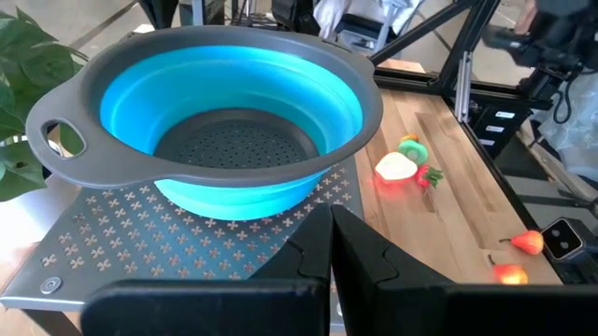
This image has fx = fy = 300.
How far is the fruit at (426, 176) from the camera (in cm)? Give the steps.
True span: about 3.7 cm
Opposite edges: (417, 172), (437, 182)
Span in the image = sqrt((437 - 417)^2 + (182 - 172)^2) = 22 px
Distance from the camera = focal length * true span / span in the image = 300 * 3.7 / 22 = 50.5 cm
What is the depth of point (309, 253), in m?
0.070
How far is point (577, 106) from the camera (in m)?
0.748
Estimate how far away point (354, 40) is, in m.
2.256
